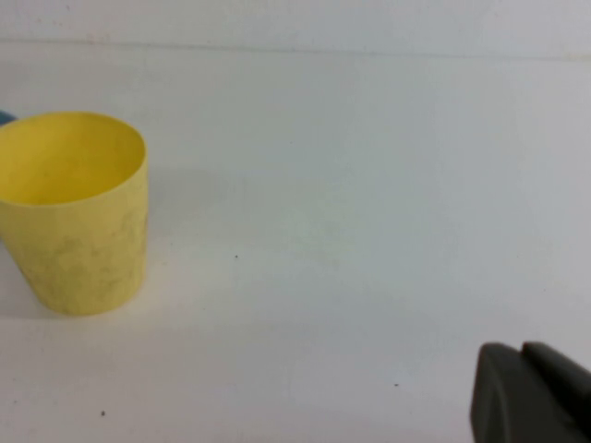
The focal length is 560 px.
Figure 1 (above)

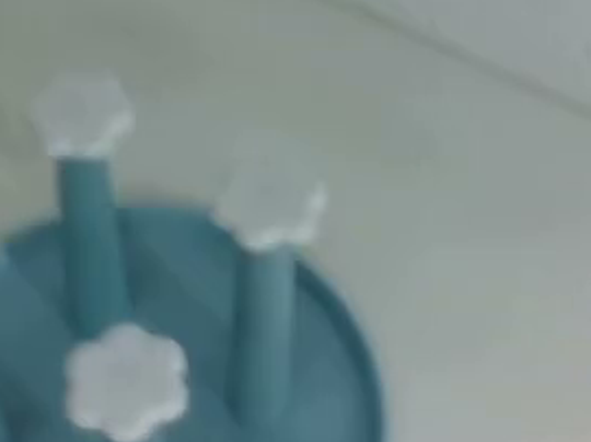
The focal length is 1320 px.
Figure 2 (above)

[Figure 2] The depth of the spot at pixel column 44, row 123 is 39.6 centimeters.
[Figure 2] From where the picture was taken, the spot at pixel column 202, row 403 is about 49.5 centimeters away.
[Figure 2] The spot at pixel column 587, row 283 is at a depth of 54.1 centimeters.
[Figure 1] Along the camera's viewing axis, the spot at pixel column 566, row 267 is 35.3 centimeters out.
